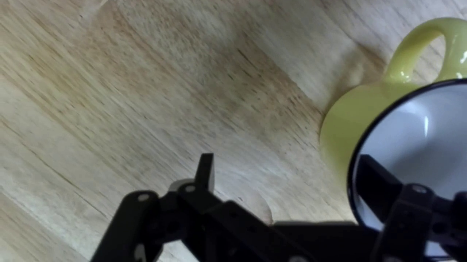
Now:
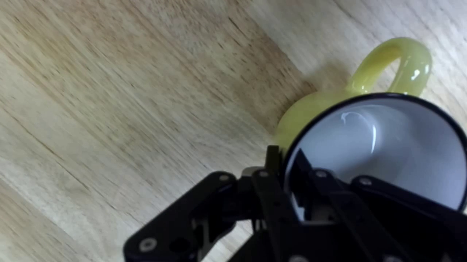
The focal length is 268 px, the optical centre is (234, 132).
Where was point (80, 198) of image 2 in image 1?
[98, 225]
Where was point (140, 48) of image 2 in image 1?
[151, 81]
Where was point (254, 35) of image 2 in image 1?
[263, 66]
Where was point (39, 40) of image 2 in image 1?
[54, 76]
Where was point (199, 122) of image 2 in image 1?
[211, 150]
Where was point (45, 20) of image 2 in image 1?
[58, 57]
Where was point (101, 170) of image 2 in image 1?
[117, 199]
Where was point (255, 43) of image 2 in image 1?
[265, 74]
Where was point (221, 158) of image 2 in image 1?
[234, 184]
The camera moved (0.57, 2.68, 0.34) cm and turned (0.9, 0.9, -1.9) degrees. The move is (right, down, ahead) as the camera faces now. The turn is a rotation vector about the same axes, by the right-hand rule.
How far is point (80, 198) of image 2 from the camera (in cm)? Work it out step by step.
In image 1: (98, 225)
Lens distortion: small
Without the rotation = (98, 225) rotated by (-0.9, -0.9, 1.9) degrees = (89, 226)
Shift in y = 226 - 198 = 28 px
Pixels from centre = 226 - 132 = 94 px
Depth = (focal length * move down - pixels from centre * move ahead) / shift = (268 * 2.68 - 94 * 0.34) / 28 = (718.24 - 31.96) / 28 = 686.28 / 28 = 24.5 cm
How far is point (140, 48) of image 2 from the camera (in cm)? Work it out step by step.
In image 1: (151, 81)
Lens distortion: small
Without the rotation = (151, 81) rotated by (-0.9, -0.9, 1.9) degrees = (148, 82)
Shift in y = 82 - 48 = 34 px
Pixels from centre = 82 - 132 = -50 px
Depth = (focal length * move down - pixels from centre * move ahead) / shift = (268 * 2.68 - (-50) * 0.34) / 34 = (718.24 - (-17)) / 34 = 735.24 / 34 = 21.6 cm
